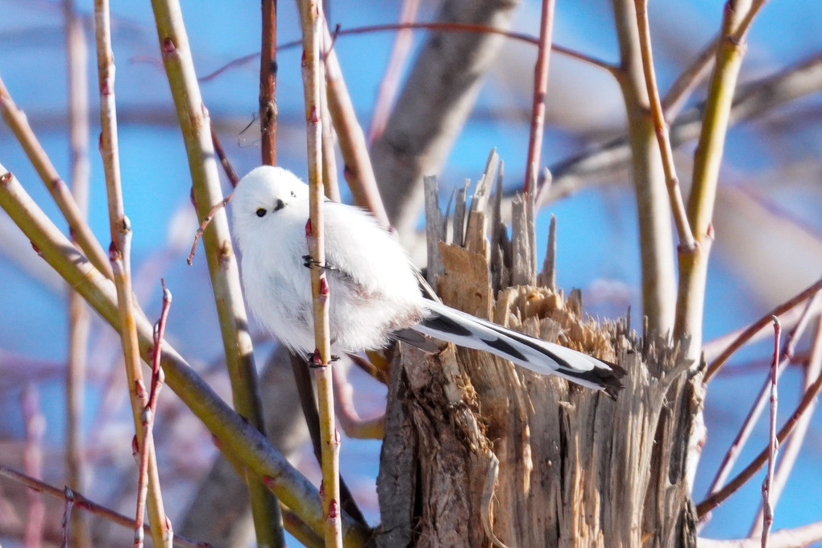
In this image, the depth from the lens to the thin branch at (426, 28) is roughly 0.490m.
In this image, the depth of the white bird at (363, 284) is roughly 0.420m.
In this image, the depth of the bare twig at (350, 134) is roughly 0.456m.
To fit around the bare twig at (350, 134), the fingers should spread 0.009m.
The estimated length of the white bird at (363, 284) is 0.138m.
